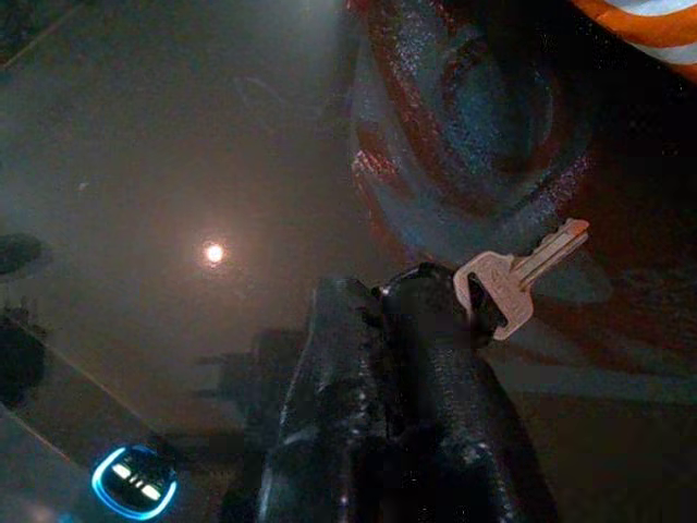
Pixel 319,328 is less than 3.7 cm from camera, true?
A: Yes
B: No
Answer: B
Quick one: depth of the brass key near 512,282?
A: 16 cm
B: 26 cm
C: 6 cm
D: 10 cm
Answer: D
does pixel 415,452 sit closer to the lens than pixel 358,287 does
A: No
B: Yes
Answer: B
Estimate the camera's range to pixel 467,386.
A: 11 cm
B: 30 cm
C: 18 cm
D: 6 cm
Answer: D
What depth does the camera see pixel 306,378 at?
A: 12 cm
B: 23 cm
C: 4 cm
D: 7 cm
Answer: D
Looking at this photo, what's the depth of pixel 322,354?
A: 2 cm
B: 4 cm
C: 7 cm
Answer: C
How far off is the brass key near 512,282 from pixel 331,350?
A: 1 cm
B: 5 cm
C: 3 cm
D: 10 cm
Answer: B
Pixel 331,350 — depth?
A: 5 cm
B: 10 cm
C: 7 cm
D: 14 cm
Answer: C
